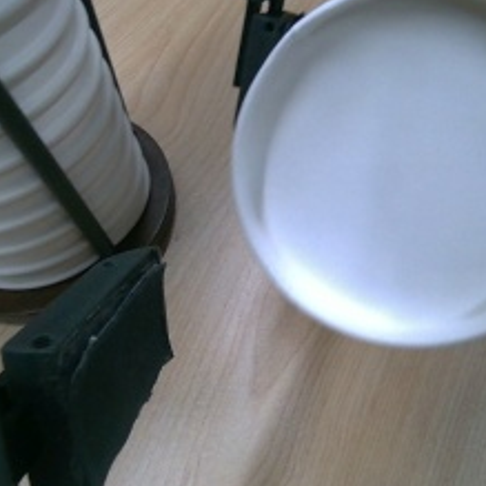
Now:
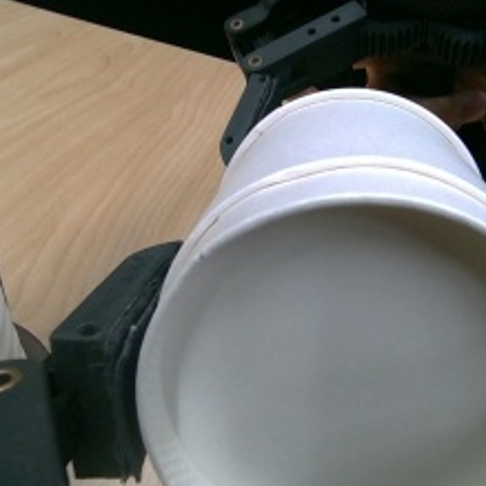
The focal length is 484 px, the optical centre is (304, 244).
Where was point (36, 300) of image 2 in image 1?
[153, 106]
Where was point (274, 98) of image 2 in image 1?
out of view
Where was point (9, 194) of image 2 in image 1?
[129, 3]
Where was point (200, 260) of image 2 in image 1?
moved
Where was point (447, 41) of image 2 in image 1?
out of view
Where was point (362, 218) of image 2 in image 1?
moved
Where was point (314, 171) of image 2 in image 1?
out of view
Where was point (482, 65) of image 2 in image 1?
out of view
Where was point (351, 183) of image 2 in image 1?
out of view
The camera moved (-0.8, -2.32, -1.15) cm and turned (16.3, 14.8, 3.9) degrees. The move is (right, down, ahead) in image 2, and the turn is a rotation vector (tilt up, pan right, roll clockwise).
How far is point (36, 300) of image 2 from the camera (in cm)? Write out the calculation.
In image 1: (153, 106)
Lens distortion: small
Without the rotation = (153, 106) rotated by (-16.3, -14.8, -3.9) degrees = (4, 256)
Disparity in y = 256 - 300 = -44 px
Pixels from centre = 256 - 244 = 12 px
Depth = (focal length * move down - pixels from centre * move ahead) / disparity = (484 * (-2.32) - 12 * (-1.15)) / (-44) = (-1122.88 - (-13.8)) / (-44) = -1109.08 / (-44) = 25.2 cm
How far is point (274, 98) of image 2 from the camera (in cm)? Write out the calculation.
In image 1: out of view, so can't triangulate
Depth ~ 16.5 cm
